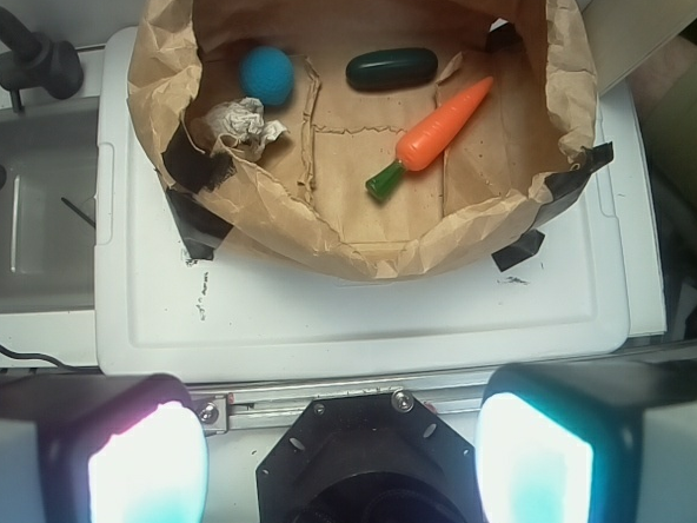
camera range to the white plastic lid at (353, 317) (centimeters) ... 30.2
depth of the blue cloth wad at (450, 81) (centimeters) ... Not in this picture.
pixel (216, 350) depth (from camera) (centimeters) ... 29.6
straight-line distance the blue ball at (267, 72) to pixel (39, 293) (centimeters) ... 28.6
crumpled paper wad (x, y) ... (237, 124)
